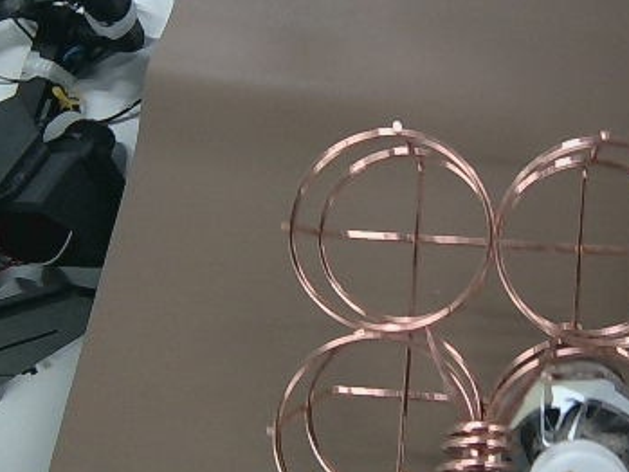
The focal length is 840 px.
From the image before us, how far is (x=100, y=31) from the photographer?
716 millimetres

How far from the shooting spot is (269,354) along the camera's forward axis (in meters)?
0.559

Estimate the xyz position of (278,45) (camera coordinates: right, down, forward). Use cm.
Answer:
(-2.5, -13.5, 59.8)

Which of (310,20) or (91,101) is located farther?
(91,101)

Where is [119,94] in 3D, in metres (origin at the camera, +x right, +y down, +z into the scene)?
(-0.167, -0.123, 0.746)

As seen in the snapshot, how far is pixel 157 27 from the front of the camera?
2.442 feet

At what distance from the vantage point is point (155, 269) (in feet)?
1.944

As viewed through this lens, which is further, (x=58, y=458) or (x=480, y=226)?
(x=58, y=458)

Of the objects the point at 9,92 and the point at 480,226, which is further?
the point at 9,92

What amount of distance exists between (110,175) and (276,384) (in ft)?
0.749

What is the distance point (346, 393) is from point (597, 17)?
0.973 ft

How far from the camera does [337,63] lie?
58.3 centimetres

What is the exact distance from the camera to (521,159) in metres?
0.536

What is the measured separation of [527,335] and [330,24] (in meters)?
0.255

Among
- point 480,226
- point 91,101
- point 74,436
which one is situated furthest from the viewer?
point 91,101

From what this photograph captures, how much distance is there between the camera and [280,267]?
568 mm

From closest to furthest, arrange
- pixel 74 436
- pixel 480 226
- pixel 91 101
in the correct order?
1. pixel 480 226
2. pixel 74 436
3. pixel 91 101

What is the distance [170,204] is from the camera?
1.964ft

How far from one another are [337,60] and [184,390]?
24.7cm

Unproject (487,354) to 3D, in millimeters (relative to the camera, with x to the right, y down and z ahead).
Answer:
(109, 74, 520)

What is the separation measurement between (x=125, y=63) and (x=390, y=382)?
0.388 meters

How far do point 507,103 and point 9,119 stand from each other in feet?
1.198

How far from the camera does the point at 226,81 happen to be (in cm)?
60.4
